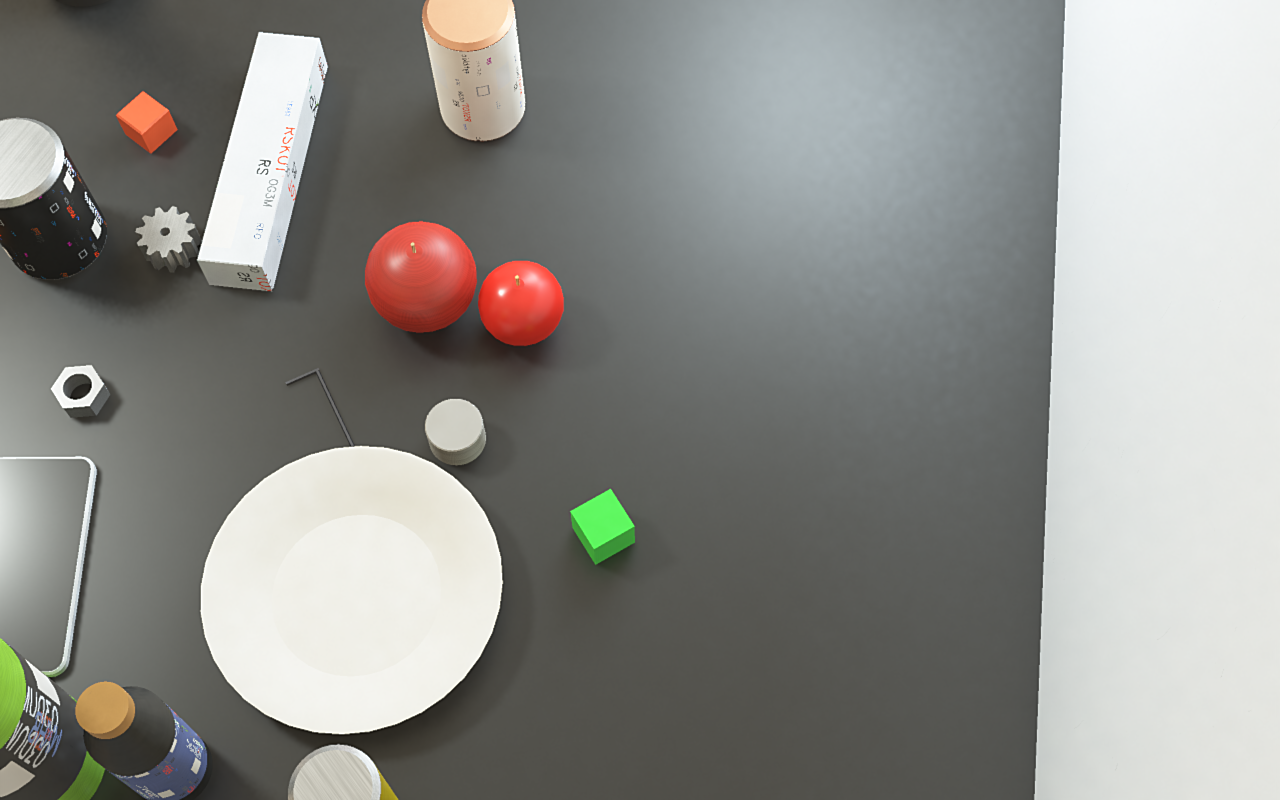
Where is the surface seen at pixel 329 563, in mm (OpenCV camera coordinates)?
(-213, 112, 1143)

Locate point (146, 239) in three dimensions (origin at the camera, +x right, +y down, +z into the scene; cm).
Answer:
(-36.4, -11.8, 123.1)

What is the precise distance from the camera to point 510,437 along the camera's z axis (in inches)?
46.70

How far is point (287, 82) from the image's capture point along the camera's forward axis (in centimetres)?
127.0

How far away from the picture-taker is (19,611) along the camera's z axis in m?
1.126

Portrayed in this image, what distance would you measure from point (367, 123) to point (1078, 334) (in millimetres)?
564

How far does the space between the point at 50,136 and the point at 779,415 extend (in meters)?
0.547

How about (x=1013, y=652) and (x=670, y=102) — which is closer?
(x=1013, y=652)

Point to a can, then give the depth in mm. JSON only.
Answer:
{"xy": [475, 66], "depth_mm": 1201}

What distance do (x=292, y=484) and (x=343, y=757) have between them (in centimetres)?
25.4

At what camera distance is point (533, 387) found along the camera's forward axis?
120.3cm

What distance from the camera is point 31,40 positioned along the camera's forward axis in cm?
133.6

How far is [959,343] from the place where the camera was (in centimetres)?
121.5

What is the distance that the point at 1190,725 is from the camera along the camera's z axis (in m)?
0.747

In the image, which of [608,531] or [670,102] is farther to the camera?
[670,102]

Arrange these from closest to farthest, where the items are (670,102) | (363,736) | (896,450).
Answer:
(363,736)
(896,450)
(670,102)

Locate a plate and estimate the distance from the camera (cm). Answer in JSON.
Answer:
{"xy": [351, 590], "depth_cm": 113.5}

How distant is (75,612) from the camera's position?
1.131 m

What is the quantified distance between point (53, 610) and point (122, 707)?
0.685ft
